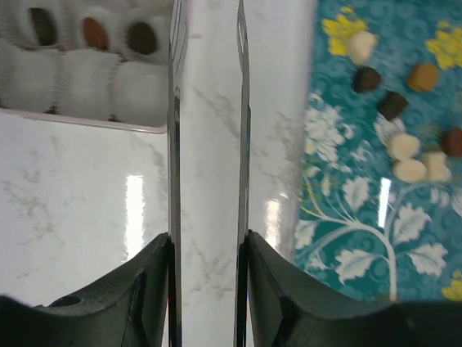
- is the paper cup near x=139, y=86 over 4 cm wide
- Yes
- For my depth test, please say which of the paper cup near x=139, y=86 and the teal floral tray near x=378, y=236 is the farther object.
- The teal floral tray
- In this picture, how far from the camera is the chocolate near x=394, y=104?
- Approximately 36.7 cm
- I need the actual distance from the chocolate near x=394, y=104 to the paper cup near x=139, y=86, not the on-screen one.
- Approximately 29.1 cm
